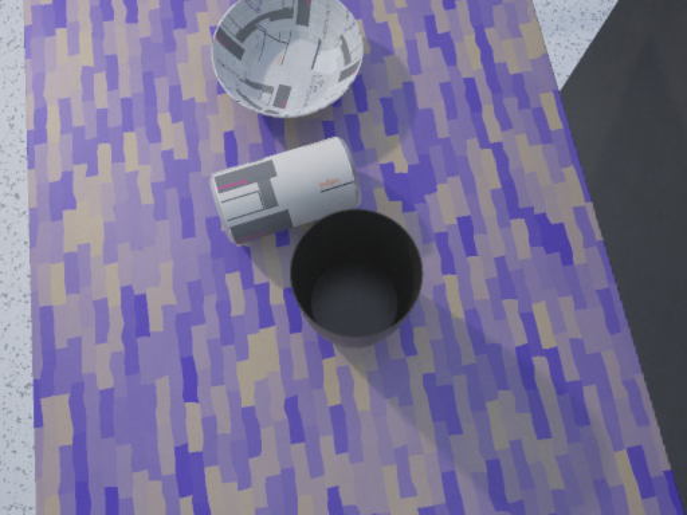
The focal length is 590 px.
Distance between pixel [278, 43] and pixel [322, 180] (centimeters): 19
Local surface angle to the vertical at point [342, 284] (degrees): 90
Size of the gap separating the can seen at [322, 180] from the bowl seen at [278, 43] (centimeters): 3
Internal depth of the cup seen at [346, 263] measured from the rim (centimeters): 11
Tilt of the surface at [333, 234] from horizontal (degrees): 88
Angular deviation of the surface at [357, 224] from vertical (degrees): 1
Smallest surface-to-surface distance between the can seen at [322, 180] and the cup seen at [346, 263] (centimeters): 3
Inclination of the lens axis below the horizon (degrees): 75
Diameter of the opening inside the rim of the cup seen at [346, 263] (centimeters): 9
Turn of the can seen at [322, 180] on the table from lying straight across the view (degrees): 18
